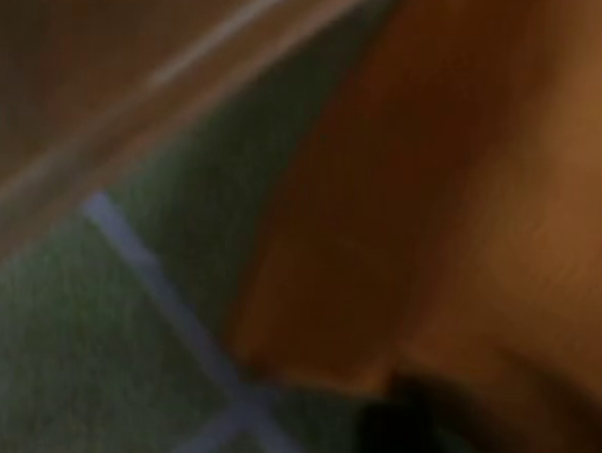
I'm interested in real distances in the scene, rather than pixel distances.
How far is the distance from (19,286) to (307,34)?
44 millimetres

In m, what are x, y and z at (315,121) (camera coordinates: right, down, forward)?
(0.002, -0.012, 0.145)

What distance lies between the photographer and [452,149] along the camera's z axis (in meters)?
0.136

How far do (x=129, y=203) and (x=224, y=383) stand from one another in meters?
0.024

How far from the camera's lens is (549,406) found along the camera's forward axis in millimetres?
129

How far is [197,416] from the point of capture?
0.143m

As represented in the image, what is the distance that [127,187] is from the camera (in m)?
0.144

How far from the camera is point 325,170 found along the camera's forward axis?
142mm

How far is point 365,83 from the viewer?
143 millimetres

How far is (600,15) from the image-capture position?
0.138 meters

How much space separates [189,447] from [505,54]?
0.057 m

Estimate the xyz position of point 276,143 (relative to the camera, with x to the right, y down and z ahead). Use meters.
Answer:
(-0.003, -0.010, 0.147)

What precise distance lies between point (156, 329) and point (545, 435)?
0.044 meters

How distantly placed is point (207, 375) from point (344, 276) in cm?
2.1

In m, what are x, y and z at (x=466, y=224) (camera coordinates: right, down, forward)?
(0.017, 0.000, 0.132)

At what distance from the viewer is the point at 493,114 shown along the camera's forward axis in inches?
5.36

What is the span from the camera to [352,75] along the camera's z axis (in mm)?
144

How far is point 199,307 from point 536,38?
49mm
